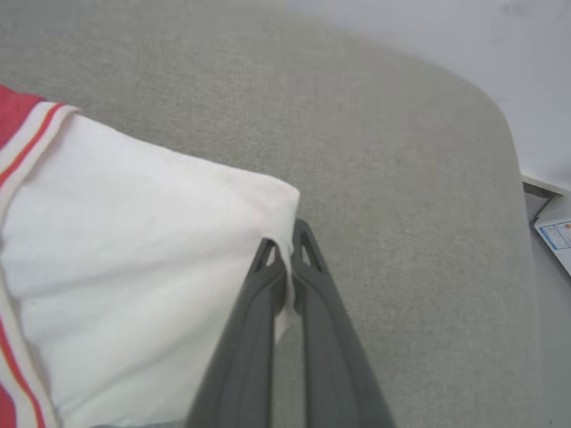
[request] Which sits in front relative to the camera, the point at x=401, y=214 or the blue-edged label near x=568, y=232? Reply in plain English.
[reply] Looks like the point at x=401, y=214.
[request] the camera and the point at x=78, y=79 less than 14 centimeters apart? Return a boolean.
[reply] False
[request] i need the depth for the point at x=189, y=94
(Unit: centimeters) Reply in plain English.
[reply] The depth is 21.1 centimeters.
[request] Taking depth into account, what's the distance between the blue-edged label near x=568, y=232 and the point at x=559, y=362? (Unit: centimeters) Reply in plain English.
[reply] Just about 30.9 centimeters.
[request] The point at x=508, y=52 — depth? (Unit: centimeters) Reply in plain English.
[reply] Roughly 42.1 centimeters.
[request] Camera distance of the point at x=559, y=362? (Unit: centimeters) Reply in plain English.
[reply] Depth: 64.8 centimeters.
